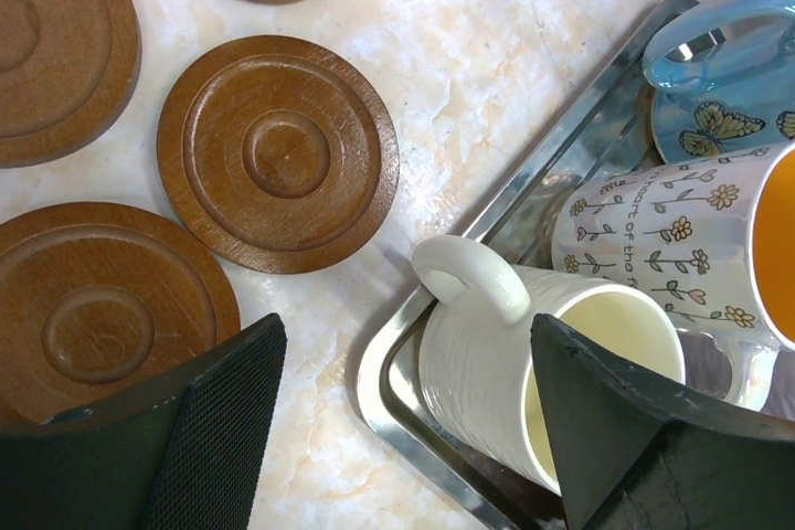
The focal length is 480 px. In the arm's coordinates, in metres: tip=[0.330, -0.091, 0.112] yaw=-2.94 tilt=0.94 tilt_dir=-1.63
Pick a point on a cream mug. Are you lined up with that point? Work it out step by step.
Cream mug: at (476, 359)
Going straight down, the gripper lands at: (342, 307)
Offset right in the image ≈ 0.044 m
Offset up in the image ≈ -0.018 m
Image right, in the arm's axes = (cos(yaw), sin(yaw)) = (cos(-2.94), sin(-2.94)) = (-0.980, -0.200)
Image up, in the arm's axes = (-sin(yaw), cos(yaw)) = (0.200, -0.980)
Move = offset right × image right + offset up × image up = 0.044 × (-0.980, -0.200) + (-0.018) × (0.200, -0.980) = (-0.047, 0.009) m
Goal = tip + move = (0.330, -0.091) + (-0.047, 0.009) = (0.283, -0.082) m
Length of the move = √((-0.047)² + 0.009²) = 0.048 m
Lined up (within 0.02 m)? 0.048 ≥ 0.02, so no
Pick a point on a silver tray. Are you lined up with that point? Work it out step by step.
Silver tray: at (596, 146)
Going straight down, the gripper lands at: (342, 307)
Offset right in the image ≈ 0.160 m
Offset up in the image ≈ 0.099 m
Image right, in the arm's axes = (cos(yaw), sin(yaw)) = (cos(-2.94), sin(-2.94)) = (-0.980, -0.200)
Image up, in the arm's axes = (-sin(yaw), cos(yaw)) = (0.200, -0.980)
Move = offset right × image right + offset up × image up = 0.160 × (-0.980, -0.200) + 0.099 × (0.200, -0.980) = (-0.137, -0.129) m
Goal = tip + move = (0.330, -0.091) + (-0.137, -0.129) = (0.193, -0.220) m
Length of the move = √((-0.137)² + (-0.129)²) = 0.188 m
Lined up (within 0.02 m)? 0.188 ≥ 0.02, so no
